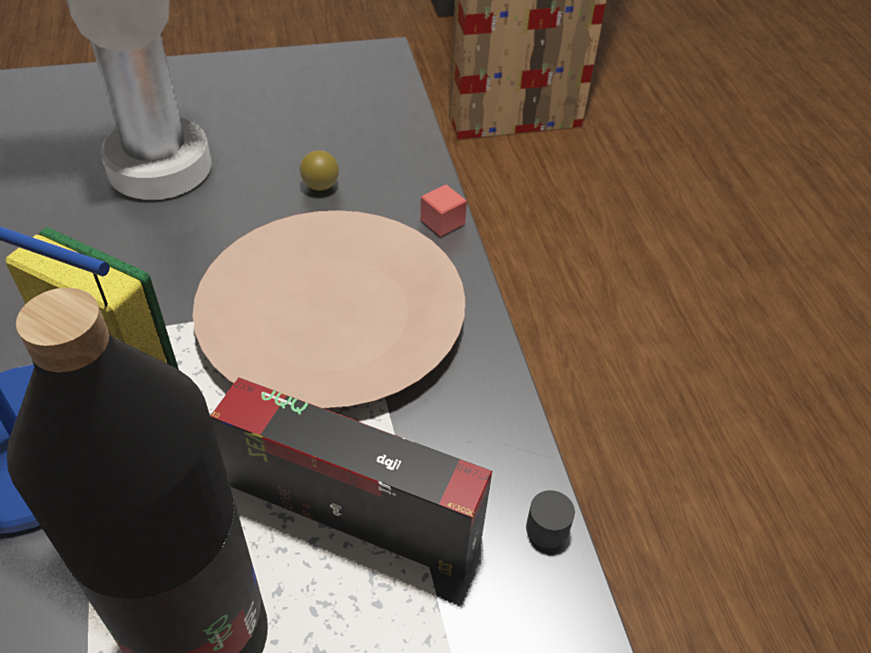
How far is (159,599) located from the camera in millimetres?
414

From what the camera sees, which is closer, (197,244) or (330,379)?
(330,379)

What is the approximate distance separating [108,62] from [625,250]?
4.241 ft

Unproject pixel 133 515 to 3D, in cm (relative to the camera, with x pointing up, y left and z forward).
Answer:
(-8.0, 12.8, 35.7)

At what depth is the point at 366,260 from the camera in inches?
30.97

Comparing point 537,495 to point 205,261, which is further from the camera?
point 205,261

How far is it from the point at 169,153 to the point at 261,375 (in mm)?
288

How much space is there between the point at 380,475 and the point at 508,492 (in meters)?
0.14

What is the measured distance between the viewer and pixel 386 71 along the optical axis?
1016mm

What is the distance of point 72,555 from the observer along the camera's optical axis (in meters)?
0.38

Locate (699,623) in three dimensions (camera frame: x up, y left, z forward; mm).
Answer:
(-453, -401, 1278)

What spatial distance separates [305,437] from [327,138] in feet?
1.52

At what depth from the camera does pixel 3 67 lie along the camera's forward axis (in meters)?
2.23

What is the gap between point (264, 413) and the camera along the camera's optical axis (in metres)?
0.56

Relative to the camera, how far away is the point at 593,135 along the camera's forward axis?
2.11 metres

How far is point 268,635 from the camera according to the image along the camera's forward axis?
1.818ft

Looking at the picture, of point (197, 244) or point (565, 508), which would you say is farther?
point (197, 244)
